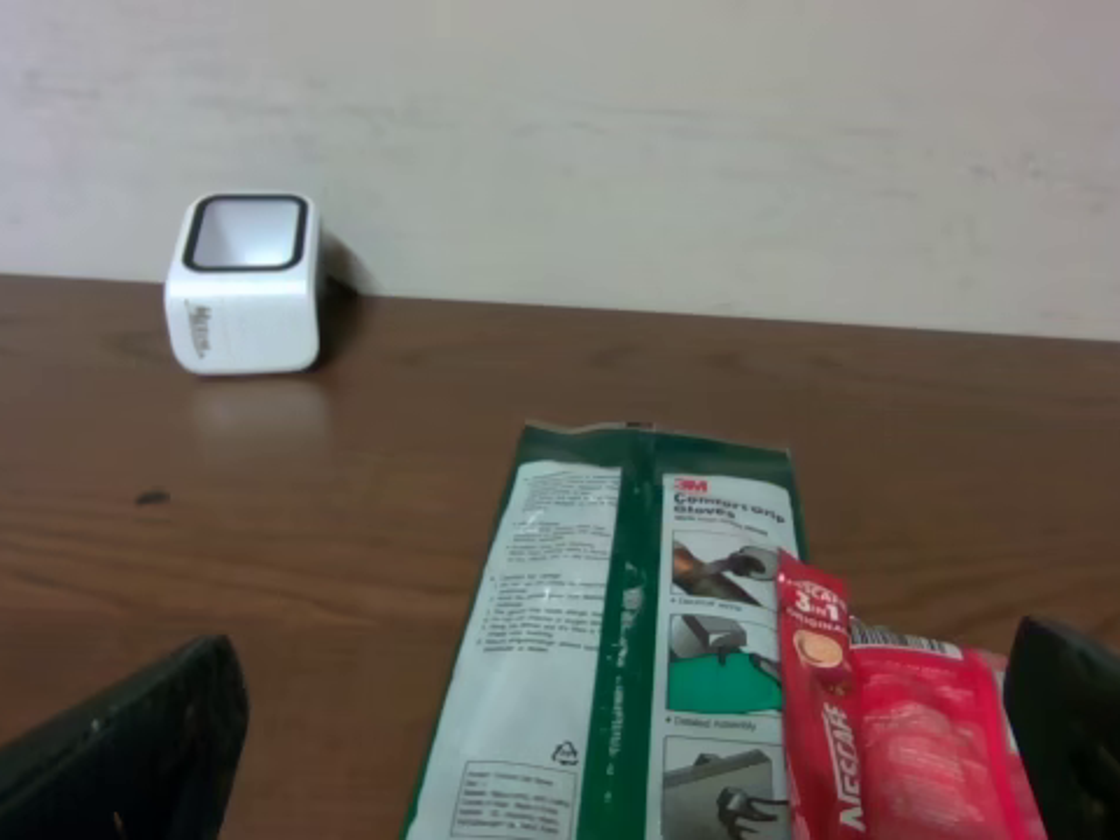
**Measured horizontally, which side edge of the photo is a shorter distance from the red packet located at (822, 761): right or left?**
right

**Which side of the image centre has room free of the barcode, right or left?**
left

